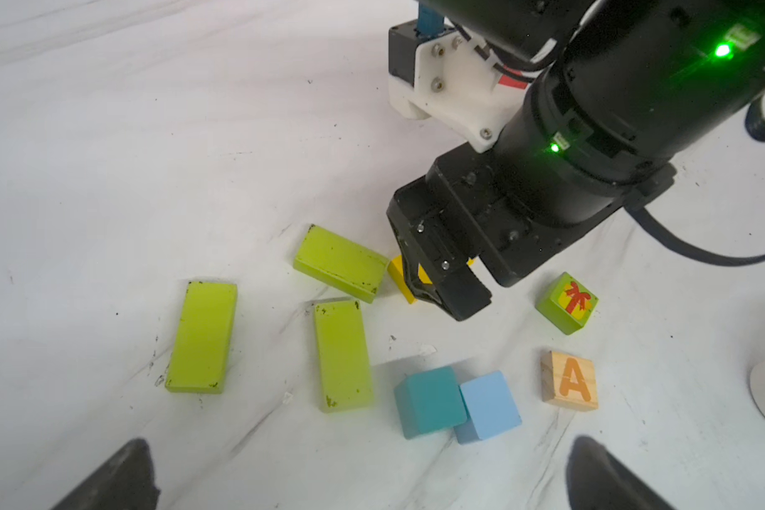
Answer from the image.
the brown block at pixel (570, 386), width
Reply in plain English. 3.5cm or so.
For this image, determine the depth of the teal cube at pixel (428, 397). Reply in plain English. 24.1cm or so.
